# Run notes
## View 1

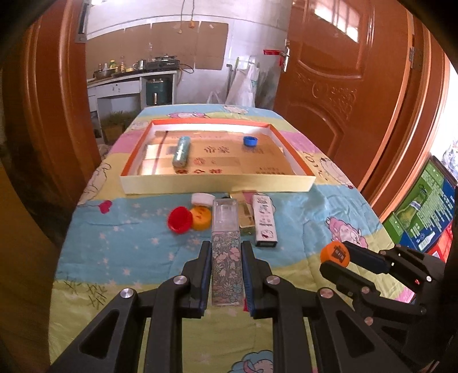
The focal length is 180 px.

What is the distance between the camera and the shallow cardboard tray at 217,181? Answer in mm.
240 mm
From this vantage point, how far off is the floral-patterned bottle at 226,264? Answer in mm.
109 mm
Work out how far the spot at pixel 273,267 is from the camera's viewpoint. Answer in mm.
179 mm
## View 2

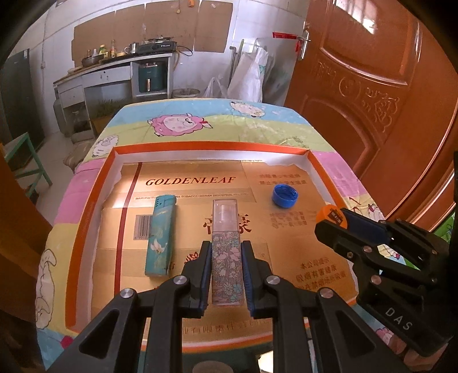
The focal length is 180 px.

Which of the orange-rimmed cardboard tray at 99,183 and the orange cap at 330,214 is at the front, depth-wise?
the orange cap
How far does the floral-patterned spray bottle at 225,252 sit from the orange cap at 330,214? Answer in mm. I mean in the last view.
92 mm
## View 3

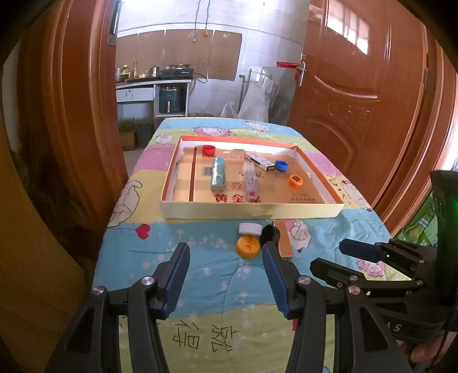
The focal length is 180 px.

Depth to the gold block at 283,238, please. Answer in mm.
219 mm
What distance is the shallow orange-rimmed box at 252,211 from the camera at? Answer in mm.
245 mm
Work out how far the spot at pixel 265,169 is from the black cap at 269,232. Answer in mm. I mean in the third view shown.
163 mm
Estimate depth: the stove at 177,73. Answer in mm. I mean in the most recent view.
1238 mm
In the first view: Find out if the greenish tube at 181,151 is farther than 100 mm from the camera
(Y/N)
Y
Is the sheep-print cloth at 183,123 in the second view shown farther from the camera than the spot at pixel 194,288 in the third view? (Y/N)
Y
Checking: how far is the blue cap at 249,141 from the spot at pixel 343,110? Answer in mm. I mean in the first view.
548 mm
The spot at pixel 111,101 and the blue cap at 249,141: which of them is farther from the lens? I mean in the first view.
the spot at pixel 111,101
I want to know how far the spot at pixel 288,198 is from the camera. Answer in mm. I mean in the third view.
304 mm
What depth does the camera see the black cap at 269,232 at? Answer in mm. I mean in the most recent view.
223 mm
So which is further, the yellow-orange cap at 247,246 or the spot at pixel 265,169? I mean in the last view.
the spot at pixel 265,169
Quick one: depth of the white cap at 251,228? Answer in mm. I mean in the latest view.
216 mm
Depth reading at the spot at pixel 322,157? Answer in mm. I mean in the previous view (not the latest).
324 mm
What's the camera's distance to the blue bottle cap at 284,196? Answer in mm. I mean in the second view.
203 mm
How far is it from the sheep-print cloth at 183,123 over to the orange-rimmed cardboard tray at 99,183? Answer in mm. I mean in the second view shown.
222 mm
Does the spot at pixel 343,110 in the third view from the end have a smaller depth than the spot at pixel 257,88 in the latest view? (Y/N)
Y
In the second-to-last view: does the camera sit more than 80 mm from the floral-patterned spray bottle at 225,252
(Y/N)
Y
